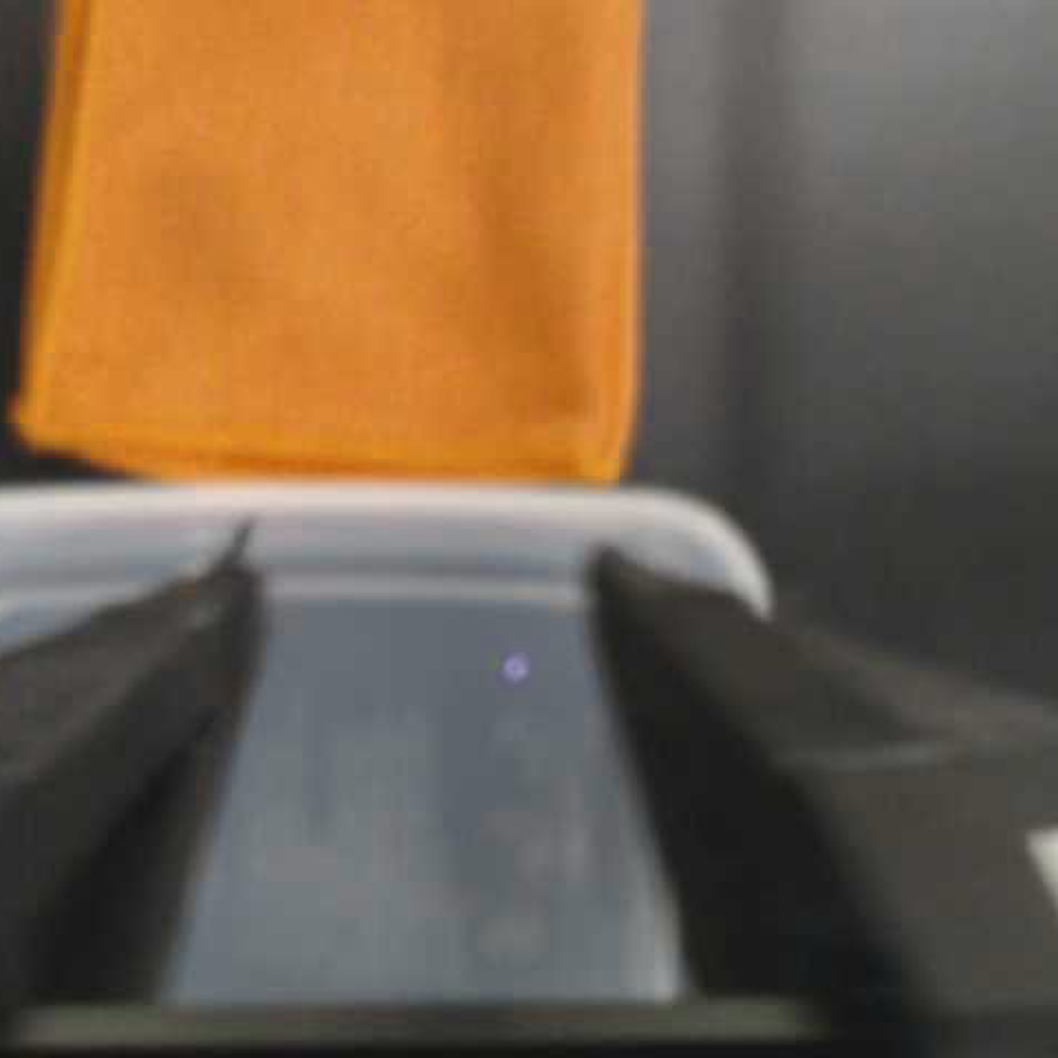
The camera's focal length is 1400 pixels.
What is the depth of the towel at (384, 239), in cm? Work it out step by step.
True span ≈ 16.0 cm
Endpoints: (31, 236), (639, 242)
Apparent span = sqrt((639 - 31)^2 + (242 - 236)^2) = 608 px
Distance from the camera = focal length * true span / apparent span = 1400 * 16.0 / 608 = 36.8 cm
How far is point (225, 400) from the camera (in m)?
0.356
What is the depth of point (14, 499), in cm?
29.6
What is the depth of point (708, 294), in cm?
37.3
